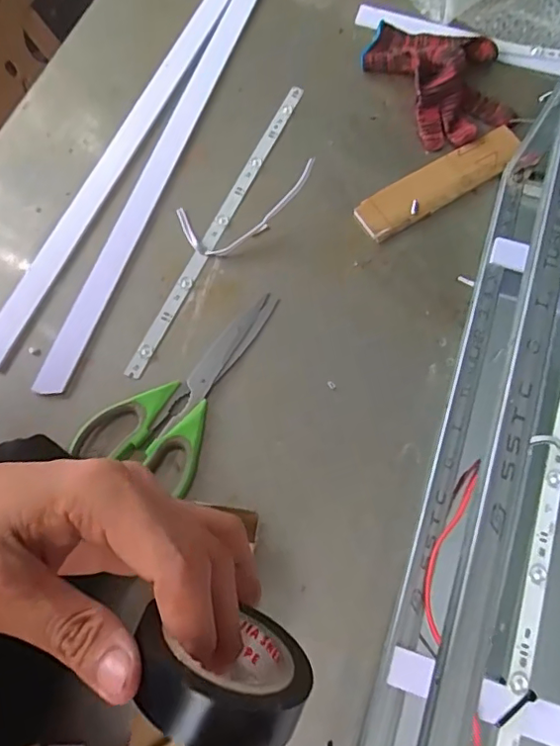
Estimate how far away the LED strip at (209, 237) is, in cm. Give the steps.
Edges: (299, 86), (130, 377)
Actual span ≈ 33.5 cm
Span in pixels = √((299 − 130)² + (377 − 86)²) = 337 px
Focal length ≈ 550 px
Depth = focal length × actual span ÷ span in pixels = 550 × 33.5 ÷ 337 = 54.7 cm
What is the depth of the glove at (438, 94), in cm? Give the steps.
Edges: (361, 59), (496, 59)
Actual span ≈ 14.7 cm
Span in pixels = 496 − 361 = 135 px
Depth = focal length × actual span ÷ span in pixels = 550 × 14.7 ÷ 135 = 59.9 cm
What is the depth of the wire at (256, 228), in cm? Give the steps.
Edges: (176, 215), (314, 162)
Actual span ≈ 14.4 cm
Span in pixels = √((314 − 176)² + (215 − 162)²) = 148 px
Depth = focal length × actual span ÷ span in pixels = 550 × 14.4 ÷ 148 = 53.5 cm
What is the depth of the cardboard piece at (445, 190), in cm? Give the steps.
Edges: (361, 226), (518, 139)
Actual span ≈ 18.3 cm
Span in pixels = √((518 − 361)² + (226 − 139)²) = 179 px
Depth = focal length × actual span ÷ span in pixels = 550 × 18.3 ÷ 179 = 56.2 cm
